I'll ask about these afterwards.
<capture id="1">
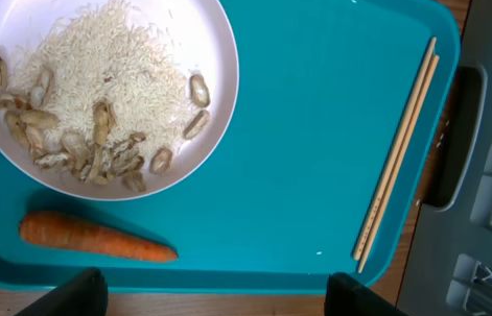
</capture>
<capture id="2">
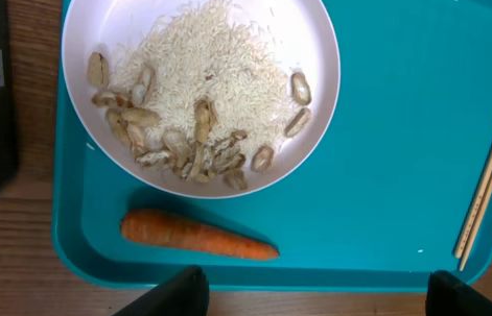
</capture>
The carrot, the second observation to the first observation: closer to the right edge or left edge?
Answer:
left edge
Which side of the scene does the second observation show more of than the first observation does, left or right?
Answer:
left
